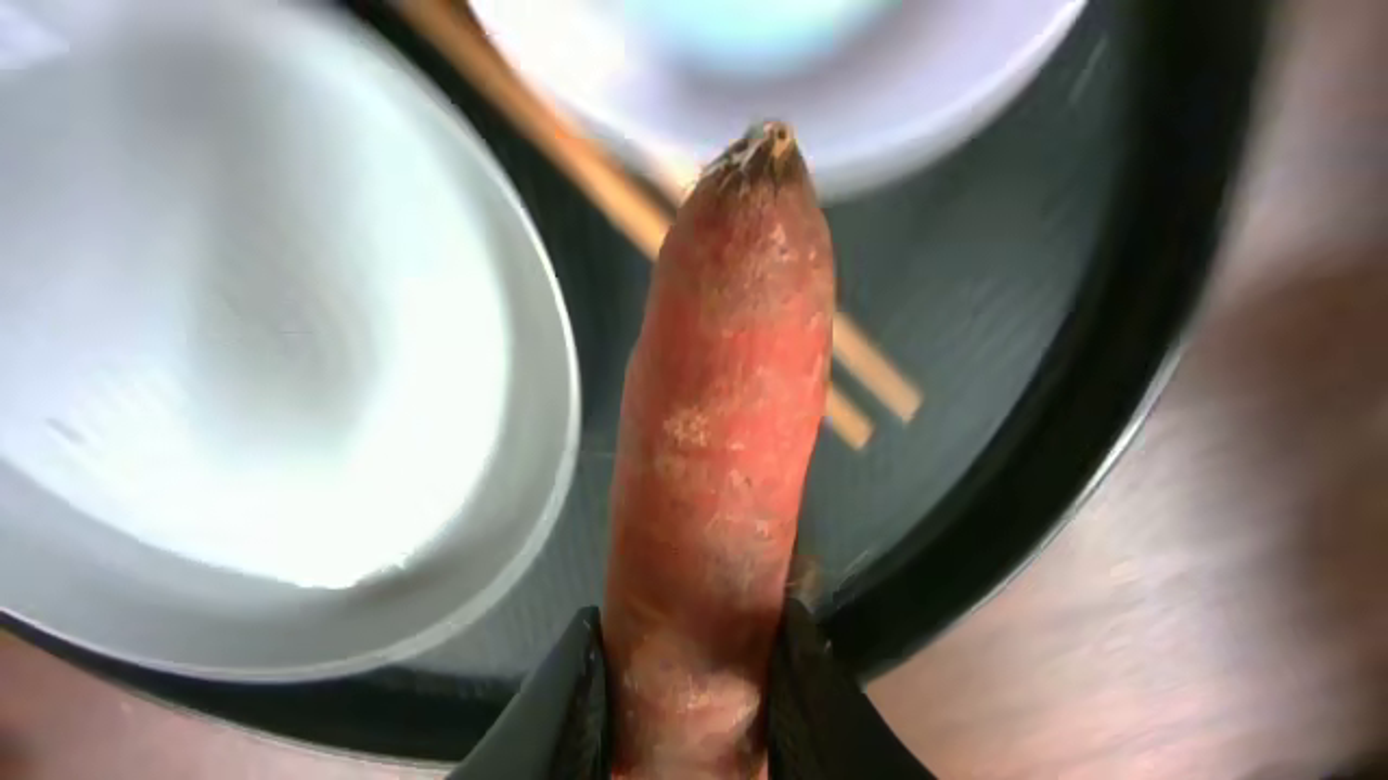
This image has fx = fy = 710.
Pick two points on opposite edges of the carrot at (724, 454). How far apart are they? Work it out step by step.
Real size ≈ 2.2 cm
Endpoints: (618, 438), (807, 467)
Size in the image = √((807 - 618)² + (467 - 438)²) = 191 px
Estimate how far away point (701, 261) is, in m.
0.07
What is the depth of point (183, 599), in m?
0.21
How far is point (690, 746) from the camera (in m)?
0.08
